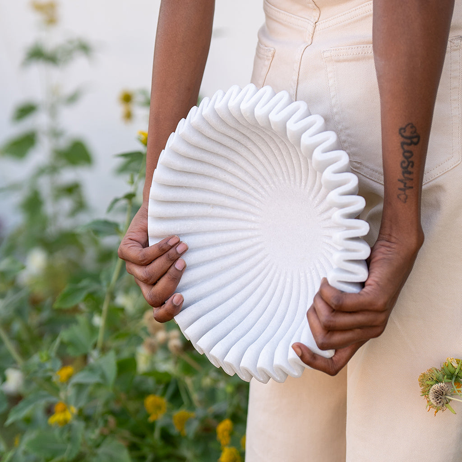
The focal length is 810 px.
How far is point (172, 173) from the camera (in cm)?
81.7
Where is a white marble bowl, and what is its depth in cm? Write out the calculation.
Pixel: (256, 225)
Edges: (250, 84), (264, 380)
Apparent size = sqrt((264 - 250)^2 + (380 - 84)^2) = 296 px
Physical size ≈ 29.5 cm
Distance = focal length * physical size / apparent size = 810 * 29.5 / 296 = 80.7 cm
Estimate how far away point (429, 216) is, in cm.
78.7
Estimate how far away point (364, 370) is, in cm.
82.4
